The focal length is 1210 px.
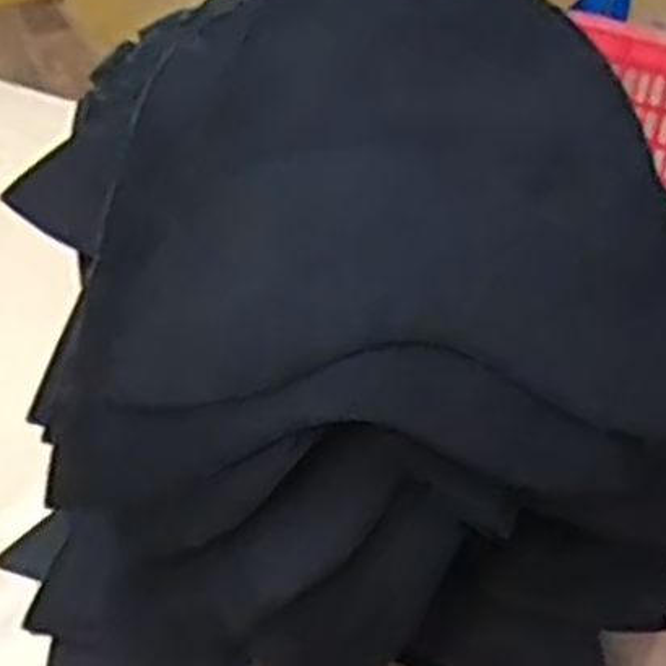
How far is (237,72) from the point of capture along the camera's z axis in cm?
52.3

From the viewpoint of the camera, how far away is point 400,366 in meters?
0.493

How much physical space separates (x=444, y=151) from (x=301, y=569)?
0.186 meters

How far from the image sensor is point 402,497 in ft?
1.640

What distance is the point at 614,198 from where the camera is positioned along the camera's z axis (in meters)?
0.521

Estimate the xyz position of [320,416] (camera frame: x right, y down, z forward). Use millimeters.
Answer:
(-5, 34, 488)

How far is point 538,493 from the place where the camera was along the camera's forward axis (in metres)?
0.506

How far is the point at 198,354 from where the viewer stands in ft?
1.612

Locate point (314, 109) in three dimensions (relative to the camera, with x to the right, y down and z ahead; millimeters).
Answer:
(-8, -92, 524)

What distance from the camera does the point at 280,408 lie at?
1.598 ft

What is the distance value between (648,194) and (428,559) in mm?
188

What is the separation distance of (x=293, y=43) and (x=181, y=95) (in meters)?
0.053

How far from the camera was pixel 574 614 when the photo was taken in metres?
0.536

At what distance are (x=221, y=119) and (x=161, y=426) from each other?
130mm

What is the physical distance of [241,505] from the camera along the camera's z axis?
0.499 metres

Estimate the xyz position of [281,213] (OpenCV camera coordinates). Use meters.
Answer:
(-0.021, -0.049, 0.514)

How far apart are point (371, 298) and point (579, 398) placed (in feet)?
0.321
